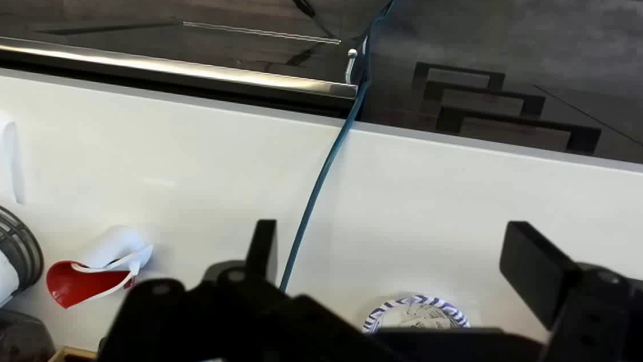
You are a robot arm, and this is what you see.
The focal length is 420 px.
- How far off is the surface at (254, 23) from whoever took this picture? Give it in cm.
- Estimated at 130.3 centimeters.
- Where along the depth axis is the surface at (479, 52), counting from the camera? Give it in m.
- Looks like 1.275 meters.
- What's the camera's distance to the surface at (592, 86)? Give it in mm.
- The camera is 1263 millimeters from the surface at (592, 86).
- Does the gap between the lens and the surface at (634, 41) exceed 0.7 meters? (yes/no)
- yes
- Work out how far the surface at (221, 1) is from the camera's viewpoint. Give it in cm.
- 128.7 centimeters or so.
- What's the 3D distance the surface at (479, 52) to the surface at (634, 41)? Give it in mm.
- It's about 404 millimeters.
